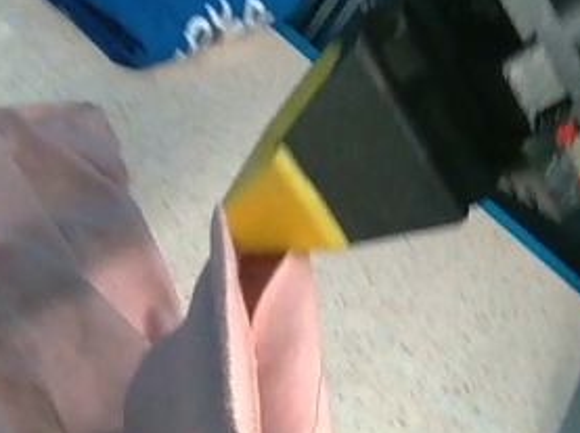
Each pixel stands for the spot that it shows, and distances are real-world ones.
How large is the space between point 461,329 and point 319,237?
0.34 metres

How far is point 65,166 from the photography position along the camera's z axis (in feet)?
1.29

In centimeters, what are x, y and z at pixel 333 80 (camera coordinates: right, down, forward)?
(1.1, -3.6, 21.9)

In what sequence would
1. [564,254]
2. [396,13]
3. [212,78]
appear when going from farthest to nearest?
1. [564,254]
2. [212,78]
3. [396,13]

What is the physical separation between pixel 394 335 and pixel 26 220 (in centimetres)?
24.7

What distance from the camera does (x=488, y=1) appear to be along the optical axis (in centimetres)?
20.0

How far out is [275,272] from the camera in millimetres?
238

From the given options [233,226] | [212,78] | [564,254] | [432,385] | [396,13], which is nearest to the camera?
[396,13]

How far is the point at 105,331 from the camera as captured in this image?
1.056 feet

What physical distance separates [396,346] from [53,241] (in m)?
0.23

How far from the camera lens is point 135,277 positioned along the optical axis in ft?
1.22

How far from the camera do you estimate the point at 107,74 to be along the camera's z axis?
0.54 m

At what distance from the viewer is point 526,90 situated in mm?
199

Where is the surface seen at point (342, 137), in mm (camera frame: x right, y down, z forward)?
(14, -21, 222)

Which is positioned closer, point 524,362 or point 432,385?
point 432,385

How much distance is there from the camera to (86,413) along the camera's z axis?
302 millimetres

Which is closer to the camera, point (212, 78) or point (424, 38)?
point (424, 38)

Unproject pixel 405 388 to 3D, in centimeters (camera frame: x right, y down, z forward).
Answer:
(6.6, 9.9, 47.4)

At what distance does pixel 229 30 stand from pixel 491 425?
351 mm

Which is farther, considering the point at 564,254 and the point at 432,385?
the point at 564,254

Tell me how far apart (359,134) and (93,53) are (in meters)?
0.37

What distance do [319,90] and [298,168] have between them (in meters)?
0.02

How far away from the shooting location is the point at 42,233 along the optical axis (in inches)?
13.90
